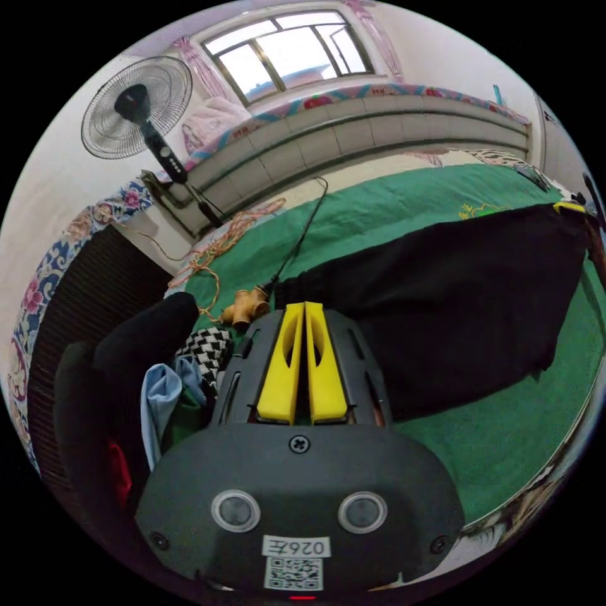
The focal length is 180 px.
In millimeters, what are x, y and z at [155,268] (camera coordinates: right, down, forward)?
(-778, -202, 714)

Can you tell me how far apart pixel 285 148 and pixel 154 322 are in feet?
4.04

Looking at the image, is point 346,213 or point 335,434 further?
point 346,213

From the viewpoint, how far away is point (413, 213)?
371 mm

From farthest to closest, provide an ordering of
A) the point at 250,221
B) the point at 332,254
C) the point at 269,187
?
the point at 269,187, the point at 250,221, the point at 332,254

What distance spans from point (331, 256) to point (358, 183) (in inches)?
13.11

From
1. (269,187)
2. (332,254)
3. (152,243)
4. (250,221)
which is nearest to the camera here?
(332,254)

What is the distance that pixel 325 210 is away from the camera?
468 millimetres

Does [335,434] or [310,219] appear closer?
[335,434]

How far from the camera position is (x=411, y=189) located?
39.5cm

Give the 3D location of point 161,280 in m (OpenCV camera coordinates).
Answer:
(-0.754, -0.141, 0.742)

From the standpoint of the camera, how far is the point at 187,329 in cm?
24.8

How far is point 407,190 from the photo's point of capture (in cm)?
39.9

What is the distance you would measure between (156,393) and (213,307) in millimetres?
391

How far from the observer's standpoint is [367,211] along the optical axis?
41.7 cm

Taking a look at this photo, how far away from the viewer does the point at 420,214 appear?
14.31 inches

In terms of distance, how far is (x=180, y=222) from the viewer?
111.5 cm

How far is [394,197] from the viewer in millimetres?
403

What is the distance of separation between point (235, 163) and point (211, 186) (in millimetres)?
236

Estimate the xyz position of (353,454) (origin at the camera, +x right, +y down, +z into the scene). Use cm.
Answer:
(1.5, 4.5, 4.2)

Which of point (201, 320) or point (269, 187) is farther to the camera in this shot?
point (269, 187)

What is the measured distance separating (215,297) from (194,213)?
1.09m

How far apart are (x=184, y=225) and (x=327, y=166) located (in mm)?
1179
